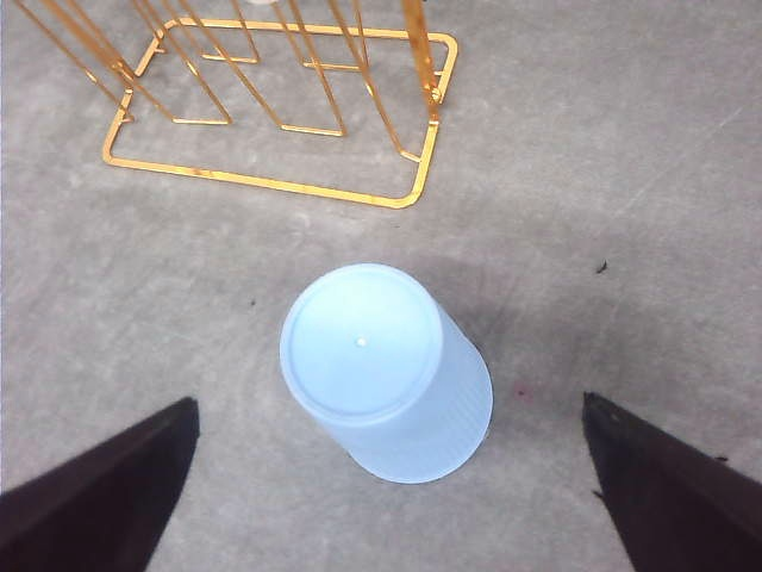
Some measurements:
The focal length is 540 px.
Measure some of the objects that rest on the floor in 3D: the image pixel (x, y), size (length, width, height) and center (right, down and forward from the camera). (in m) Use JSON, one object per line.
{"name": "light blue plastic cup", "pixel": [366, 349], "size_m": [0.068, 0.066, 0.107], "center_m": [0.012, 0.041, 0.225]}

